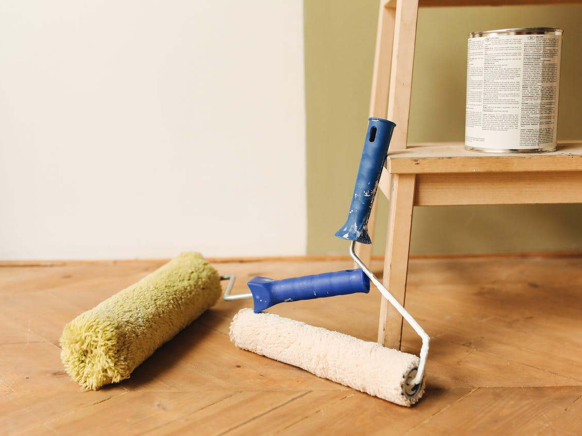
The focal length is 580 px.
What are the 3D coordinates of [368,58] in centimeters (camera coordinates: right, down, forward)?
(16, -33, 120)

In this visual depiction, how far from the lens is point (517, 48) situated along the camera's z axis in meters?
0.76

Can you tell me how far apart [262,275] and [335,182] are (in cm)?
25

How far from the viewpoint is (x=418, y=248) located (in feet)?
4.22

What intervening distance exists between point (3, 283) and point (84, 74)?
1.49 ft

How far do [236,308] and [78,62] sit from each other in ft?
2.04

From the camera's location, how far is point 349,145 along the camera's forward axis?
123 cm

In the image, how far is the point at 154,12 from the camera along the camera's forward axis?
1179 mm

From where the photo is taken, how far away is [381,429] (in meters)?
0.64

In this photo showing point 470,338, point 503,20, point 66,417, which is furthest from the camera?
point 503,20

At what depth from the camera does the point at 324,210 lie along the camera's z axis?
127 cm

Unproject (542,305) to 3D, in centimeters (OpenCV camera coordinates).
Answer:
(43, 15, 100)

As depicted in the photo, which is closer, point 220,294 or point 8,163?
point 220,294

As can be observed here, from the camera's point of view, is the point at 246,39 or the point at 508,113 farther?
the point at 246,39

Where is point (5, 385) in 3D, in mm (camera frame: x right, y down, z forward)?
(-362, 213, 739)

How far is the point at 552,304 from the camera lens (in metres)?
1.00

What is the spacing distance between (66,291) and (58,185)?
27 cm

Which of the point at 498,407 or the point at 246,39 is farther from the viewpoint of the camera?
the point at 246,39

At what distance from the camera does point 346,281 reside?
2.54 ft

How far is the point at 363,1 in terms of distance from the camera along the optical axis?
46.5 inches

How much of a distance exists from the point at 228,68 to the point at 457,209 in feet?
1.88

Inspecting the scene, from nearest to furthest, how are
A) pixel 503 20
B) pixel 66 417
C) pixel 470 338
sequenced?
pixel 66 417 < pixel 470 338 < pixel 503 20

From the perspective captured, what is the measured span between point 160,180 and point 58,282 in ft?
0.97
